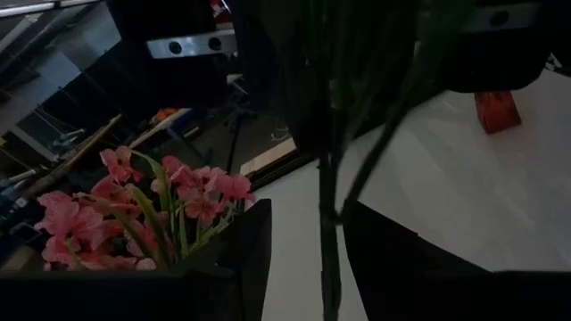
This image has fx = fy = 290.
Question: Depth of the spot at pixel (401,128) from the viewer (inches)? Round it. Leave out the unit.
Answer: 26

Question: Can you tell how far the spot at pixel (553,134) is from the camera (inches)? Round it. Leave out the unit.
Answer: 17

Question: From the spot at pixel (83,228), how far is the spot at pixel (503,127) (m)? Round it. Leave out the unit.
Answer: 0.60

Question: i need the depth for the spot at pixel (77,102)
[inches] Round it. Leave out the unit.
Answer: 160

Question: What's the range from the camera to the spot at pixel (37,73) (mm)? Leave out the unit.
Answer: 4079

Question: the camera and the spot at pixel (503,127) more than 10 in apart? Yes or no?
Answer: Yes.

